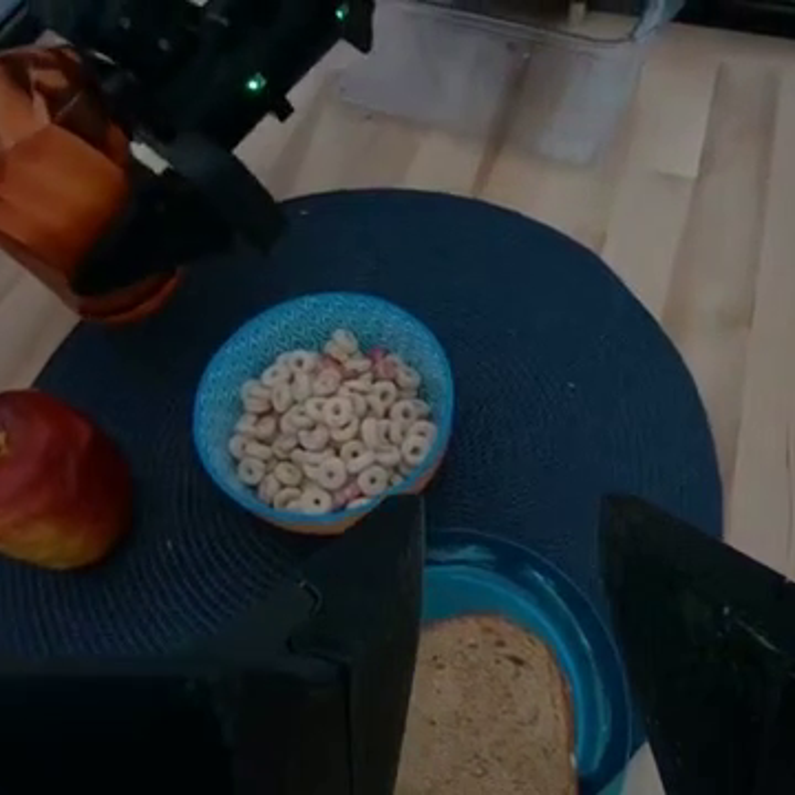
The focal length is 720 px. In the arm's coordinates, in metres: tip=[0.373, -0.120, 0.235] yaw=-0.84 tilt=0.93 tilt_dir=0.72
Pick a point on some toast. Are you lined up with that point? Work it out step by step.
Toast: at (486, 707)
Spot straight below the gripper: (474, 748)
Error right in the picture ≈ 0.006 m
Error up in the picture ≈ 0.016 m
Picture right, in the arm's axes = (cos(yaw), sin(yaw)) = (cos(-0.84), sin(-0.84)) = (0.667, -0.745)
Picture up, in the arm's axes = (-sin(yaw), cos(yaw)) = (0.745, 0.667)
Move = error right × picture right + error up × picture up = 0.006 × (0.667, -0.745) + 0.016 × (0.745, 0.667) = (0.016, 0.006) m
Target = tip + move = (0.373, -0.120) + (0.016, 0.006) = (0.389, -0.114) m
Length of the move = √(0.016² + 0.006²) = 0.017 m
Lined up (within 0.02 m)? 0.017 < 0.02, so yes
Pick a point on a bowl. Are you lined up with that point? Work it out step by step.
Bowl: at (327, 411)
Spot straight below the gripper: (474, 748)
Error right in the picture ≈ -0.068 m
Error up in the picture ≈ 0.137 m
Picture right, in the arm's axes = (cos(yaw), sin(yaw)) = (cos(-0.84), sin(-0.84)) = (0.667, -0.745)
Picture up, in the arm's axes = (-sin(yaw), cos(yaw)) = (0.745, 0.667)
Move = error right × picture right + error up × picture up = -0.068 × (0.667, -0.745) + 0.137 × (0.745, 0.667) = (0.057, 0.142) m
Target = tip + move = (0.373, -0.120) + (0.057, 0.142) = (0.430, 0.022) m
Length of the move = √(0.057² + 0.142²) = 0.153 m
Lined up (within 0.02 m)? 0.153 ≥ 0.02, so no
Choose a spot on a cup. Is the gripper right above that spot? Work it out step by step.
Cup: at (18, 160)
Spot straight below the gripper: (474, 748)
Error right in the picture ≈ -0.199 m
Error up in the picture ≈ 0.216 m
Picture right, in the arm's axes = (cos(yaw), sin(yaw)) = (cos(-0.84), sin(-0.84)) = (0.667, -0.745)
Picture up, in the arm's axes = (-sin(yaw), cos(yaw)) = (0.745, 0.667)
Move = error right × picture right + error up × picture up = -0.199 × (0.667, -0.745) + 0.216 × (0.745, 0.667) = (0.028, 0.292) m
Target = tip + move = (0.373, -0.120) + (0.028, 0.292) = (0.401, 0.172) m
Length of the move = √(0.028² + 0.292²) = 0.293 m
Lined up (within 0.02 m)? 0.293 ≥ 0.02, so no
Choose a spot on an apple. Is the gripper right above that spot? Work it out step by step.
Apple: at (25, 478)
Spot straight below the gripper: (474, 748)
Error right in the picture ≈ -0.186 m
Error up in the picture ≈ 0.093 m
Picture right, in the arm's axes = (cos(yaw), sin(yaw)) = (cos(-0.84), sin(-0.84)) = (0.667, -0.745)
Picture up, in the arm's axes = (-sin(yaw), cos(yaw)) = (0.745, 0.667)
Move = error right × picture right + error up × picture up = -0.186 × (0.667, -0.745) + 0.093 × (0.745, 0.667) = (-0.055, 0.201) m
Target = tip + move = (0.373, -0.120) + (-0.055, 0.201) = (0.318, 0.081) m
Length of the move = √((-0.055)² + 0.201²) = 0.208 m
Lined up (within 0.02 m)? 0.208 ≥ 0.02, so no
